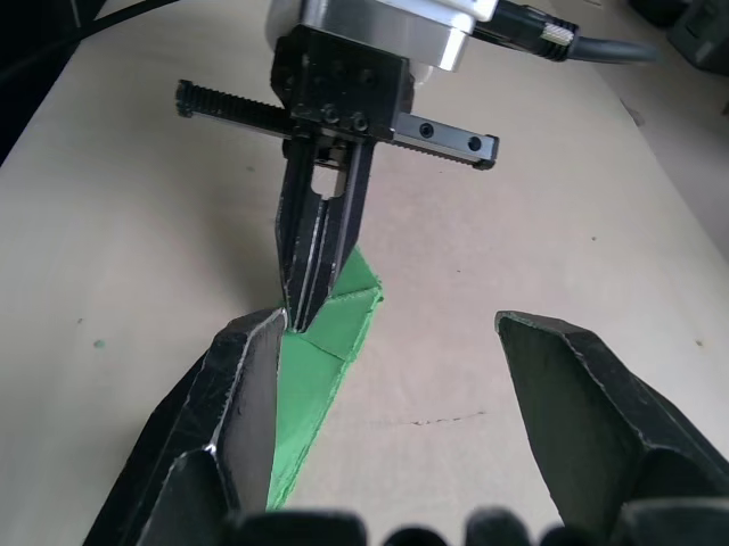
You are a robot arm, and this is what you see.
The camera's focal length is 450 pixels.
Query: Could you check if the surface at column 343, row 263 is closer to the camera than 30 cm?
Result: yes
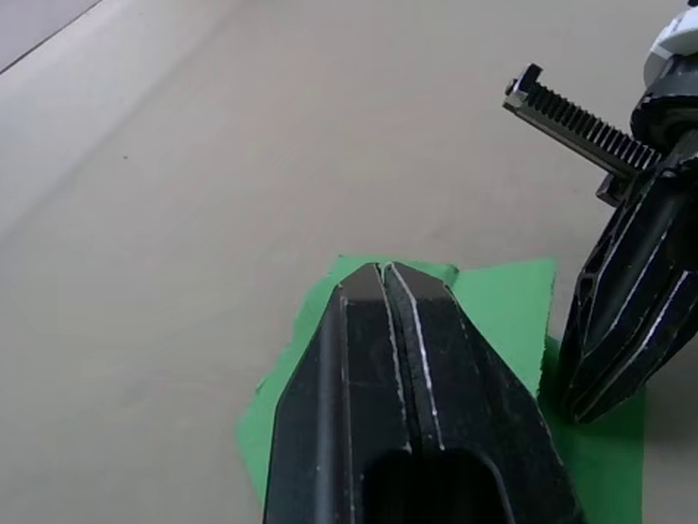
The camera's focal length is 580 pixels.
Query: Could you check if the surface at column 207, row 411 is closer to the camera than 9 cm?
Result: no
